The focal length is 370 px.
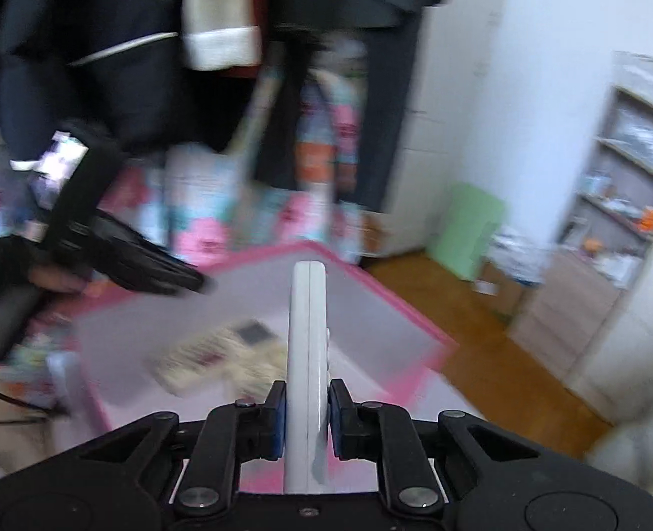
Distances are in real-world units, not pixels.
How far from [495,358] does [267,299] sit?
1.67 m

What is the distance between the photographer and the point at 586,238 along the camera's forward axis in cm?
166.0

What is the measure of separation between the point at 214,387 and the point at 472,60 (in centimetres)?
229.3

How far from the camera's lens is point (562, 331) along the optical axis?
1.69 m

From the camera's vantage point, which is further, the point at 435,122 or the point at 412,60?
the point at 435,122

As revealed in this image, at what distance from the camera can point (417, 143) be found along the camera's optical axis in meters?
1.97

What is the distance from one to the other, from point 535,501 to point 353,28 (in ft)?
3.55

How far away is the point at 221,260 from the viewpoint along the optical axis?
0.37m

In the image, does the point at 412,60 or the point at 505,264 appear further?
the point at 505,264

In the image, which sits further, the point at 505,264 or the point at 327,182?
the point at 505,264

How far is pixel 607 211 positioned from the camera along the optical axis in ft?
4.85

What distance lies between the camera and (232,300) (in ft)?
1.34

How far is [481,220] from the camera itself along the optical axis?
7.467 ft

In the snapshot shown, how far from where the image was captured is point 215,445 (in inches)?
2.80

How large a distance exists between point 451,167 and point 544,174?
2.065 ft

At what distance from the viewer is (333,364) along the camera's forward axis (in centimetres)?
43.3

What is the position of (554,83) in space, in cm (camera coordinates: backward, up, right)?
(-171.2, 110.8, 133.7)

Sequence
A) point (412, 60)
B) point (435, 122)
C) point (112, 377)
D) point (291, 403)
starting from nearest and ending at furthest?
point (291, 403) → point (112, 377) → point (412, 60) → point (435, 122)

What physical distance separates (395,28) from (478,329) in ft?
5.26

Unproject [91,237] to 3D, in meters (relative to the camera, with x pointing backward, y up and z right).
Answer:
(-0.210, 0.022, -0.152)

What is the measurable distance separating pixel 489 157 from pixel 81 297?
241.6cm

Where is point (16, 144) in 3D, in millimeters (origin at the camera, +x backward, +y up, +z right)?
(-410, 207, -474)

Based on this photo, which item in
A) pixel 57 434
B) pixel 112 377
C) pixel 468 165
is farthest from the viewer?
pixel 468 165
